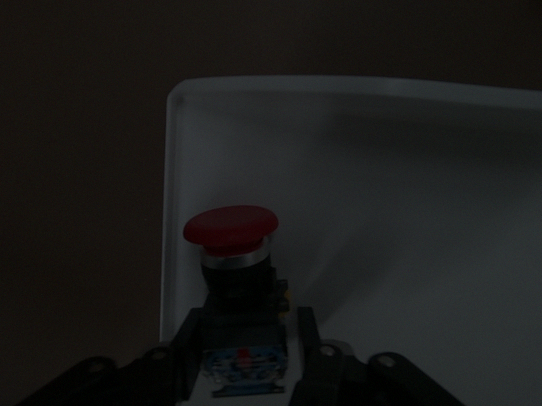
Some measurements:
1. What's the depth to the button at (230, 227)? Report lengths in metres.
0.129m.
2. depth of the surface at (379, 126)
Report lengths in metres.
0.138m.
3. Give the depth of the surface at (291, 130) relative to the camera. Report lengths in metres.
0.140m.
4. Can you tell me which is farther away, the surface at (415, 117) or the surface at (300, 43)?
The surface at (300, 43).
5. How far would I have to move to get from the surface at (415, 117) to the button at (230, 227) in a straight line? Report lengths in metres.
0.083m.
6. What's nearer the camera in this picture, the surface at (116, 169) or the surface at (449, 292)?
The surface at (449, 292).
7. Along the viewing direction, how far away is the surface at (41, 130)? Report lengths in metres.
0.289m.
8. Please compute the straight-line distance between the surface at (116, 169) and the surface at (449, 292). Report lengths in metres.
0.276m.
